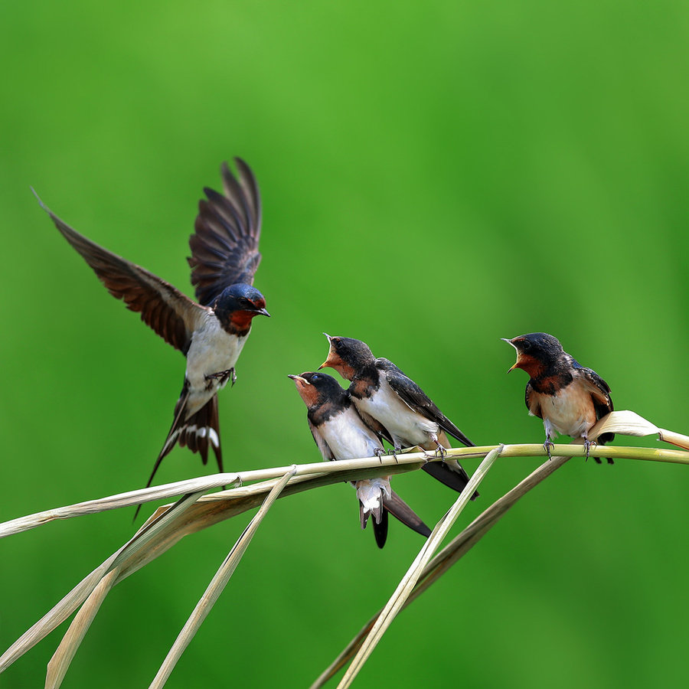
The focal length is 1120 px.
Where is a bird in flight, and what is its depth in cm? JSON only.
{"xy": [200, 318], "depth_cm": 72.5}
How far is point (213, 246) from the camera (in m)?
0.867
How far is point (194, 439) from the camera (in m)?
0.762
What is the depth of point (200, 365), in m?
0.710
